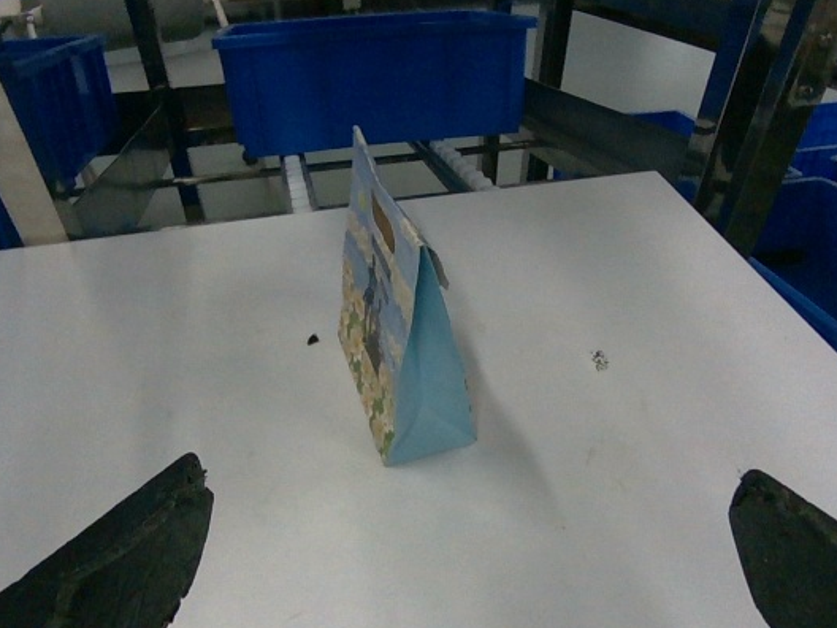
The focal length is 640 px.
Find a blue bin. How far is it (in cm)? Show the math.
Pixel: (322, 73)
Endpoints: (227, 92), (523, 69)
Size in pixels = √((523 − 227)² + (92 − 69)²) = 297 px
Physical size ≈ 44.2 cm
Distance from the camera = focal length × physical size ÷ size in pixels = 640 × 44.2 ÷ 297 = 95.2 cm
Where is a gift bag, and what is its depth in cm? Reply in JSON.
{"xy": [395, 335], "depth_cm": 33.4}
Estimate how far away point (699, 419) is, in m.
0.394
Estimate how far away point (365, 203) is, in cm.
35.6
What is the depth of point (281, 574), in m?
0.320
